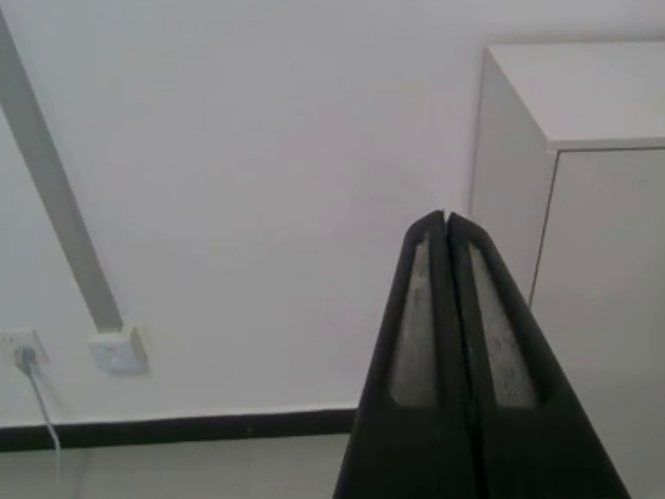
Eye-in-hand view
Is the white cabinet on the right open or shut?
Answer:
The cabinet is shut.
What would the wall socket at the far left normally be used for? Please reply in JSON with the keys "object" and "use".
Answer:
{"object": "wall socket", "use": "supplying electricity to plugged-in devices"}
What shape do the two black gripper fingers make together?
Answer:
Together they make a tall, tapering shape that narrows towards the top.
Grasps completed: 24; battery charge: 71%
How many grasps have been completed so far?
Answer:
So far, 24 grasps have been completed.
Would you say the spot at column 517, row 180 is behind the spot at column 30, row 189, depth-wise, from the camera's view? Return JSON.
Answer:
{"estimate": false}
